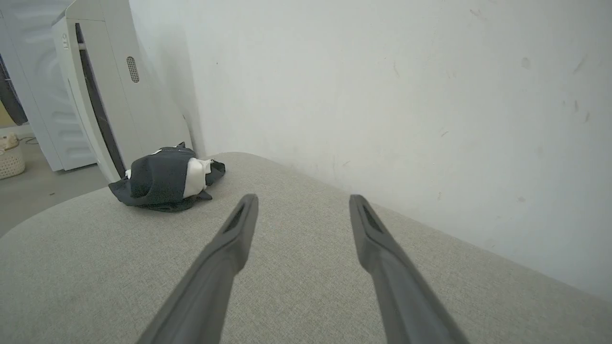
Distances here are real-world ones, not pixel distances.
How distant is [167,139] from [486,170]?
3.566 feet

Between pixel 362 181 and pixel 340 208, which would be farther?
pixel 362 181

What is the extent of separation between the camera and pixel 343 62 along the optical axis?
52.8 cm

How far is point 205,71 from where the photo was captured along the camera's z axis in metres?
0.904

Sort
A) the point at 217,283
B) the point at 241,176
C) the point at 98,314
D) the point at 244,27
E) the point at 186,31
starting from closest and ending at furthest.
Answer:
1. the point at 217,283
2. the point at 98,314
3. the point at 241,176
4. the point at 244,27
5. the point at 186,31

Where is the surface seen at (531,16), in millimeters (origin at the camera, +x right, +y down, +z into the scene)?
(325, -222, 314)

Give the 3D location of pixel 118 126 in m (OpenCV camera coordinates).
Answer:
(-0.673, -0.161, 0.837)

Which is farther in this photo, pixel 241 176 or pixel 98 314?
pixel 241 176

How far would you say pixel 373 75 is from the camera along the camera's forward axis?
495mm

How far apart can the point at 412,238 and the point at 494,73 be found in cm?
29.4

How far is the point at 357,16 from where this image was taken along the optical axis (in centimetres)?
47.5

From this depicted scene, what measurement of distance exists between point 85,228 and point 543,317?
0.587m

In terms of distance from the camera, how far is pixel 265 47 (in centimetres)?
66.7

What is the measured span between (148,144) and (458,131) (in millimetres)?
1047

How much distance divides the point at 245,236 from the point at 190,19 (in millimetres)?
1058

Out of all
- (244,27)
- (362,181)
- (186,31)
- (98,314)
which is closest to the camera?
(98,314)

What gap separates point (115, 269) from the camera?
0.266 meters

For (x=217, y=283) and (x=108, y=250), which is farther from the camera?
(x=108, y=250)

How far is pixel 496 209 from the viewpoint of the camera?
426 millimetres

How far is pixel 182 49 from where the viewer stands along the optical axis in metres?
0.965

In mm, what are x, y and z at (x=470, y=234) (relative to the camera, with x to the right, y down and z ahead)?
(338, 128, 470)

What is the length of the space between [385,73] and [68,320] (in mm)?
586

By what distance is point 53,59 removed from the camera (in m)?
1.088
